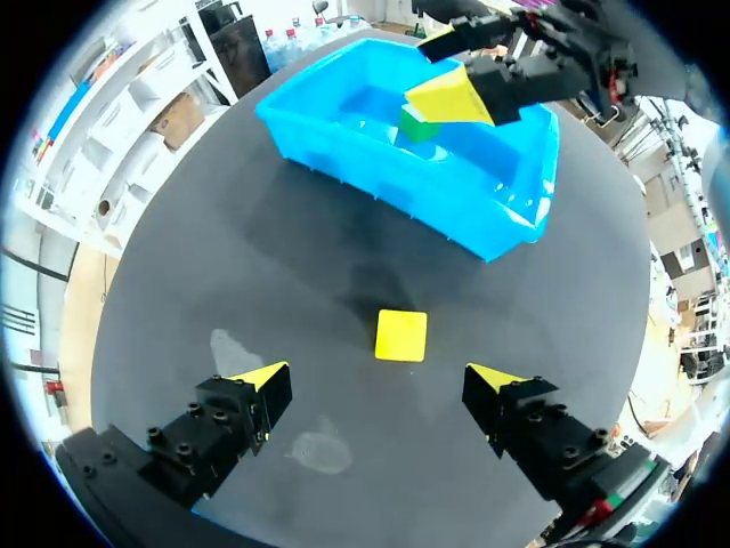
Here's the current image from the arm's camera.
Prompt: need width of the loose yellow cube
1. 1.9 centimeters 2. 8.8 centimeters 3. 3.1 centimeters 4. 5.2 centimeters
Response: 3. 3.1 centimeters

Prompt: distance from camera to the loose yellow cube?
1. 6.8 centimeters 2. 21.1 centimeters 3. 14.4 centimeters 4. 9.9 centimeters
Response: 3. 14.4 centimeters

